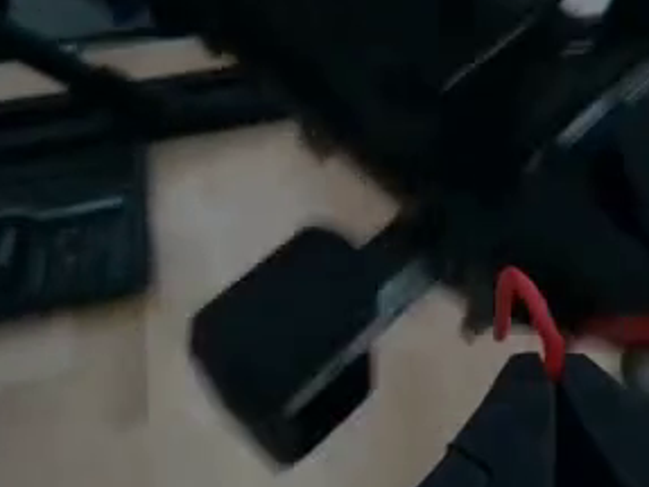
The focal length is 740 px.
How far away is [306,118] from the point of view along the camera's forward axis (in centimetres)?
21.1

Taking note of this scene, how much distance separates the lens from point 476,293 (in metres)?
0.19

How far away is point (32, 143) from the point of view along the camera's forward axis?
619 mm

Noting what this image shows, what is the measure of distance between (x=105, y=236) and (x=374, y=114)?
0.37 m

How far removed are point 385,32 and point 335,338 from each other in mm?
77

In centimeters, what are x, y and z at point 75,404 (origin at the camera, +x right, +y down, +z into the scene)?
(-13.4, 8.9, 44.3)

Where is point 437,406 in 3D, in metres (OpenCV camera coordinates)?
(0.064, 0.091, 0.405)

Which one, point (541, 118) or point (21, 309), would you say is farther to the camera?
point (21, 309)

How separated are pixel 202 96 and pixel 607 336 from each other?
528 mm

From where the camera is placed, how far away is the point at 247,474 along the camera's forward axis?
15.41 inches

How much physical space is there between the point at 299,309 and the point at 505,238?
0.05m

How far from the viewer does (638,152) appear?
0.17 m

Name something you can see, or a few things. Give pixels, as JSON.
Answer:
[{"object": "red cord", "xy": [546, 336]}]

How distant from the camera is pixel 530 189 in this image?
0.551 feet

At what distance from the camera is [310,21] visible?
0.19m

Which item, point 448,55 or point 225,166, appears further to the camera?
point 225,166

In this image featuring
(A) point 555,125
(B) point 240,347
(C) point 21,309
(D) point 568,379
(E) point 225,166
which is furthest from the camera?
(E) point 225,166

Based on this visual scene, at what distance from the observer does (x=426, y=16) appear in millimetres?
169
